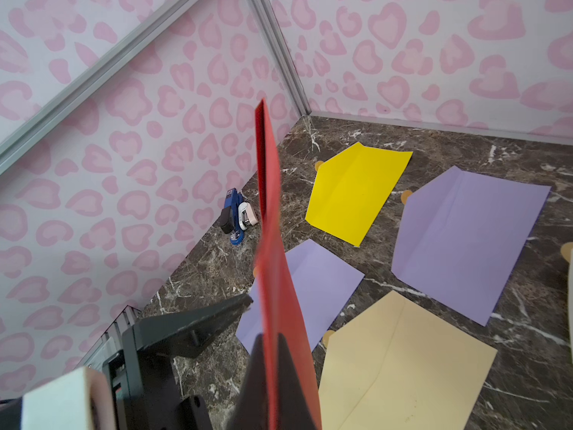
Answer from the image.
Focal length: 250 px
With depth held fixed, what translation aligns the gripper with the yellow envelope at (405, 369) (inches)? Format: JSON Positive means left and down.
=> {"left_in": -7.0, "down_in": 9.5}
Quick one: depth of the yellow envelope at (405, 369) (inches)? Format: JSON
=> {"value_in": 13.1}
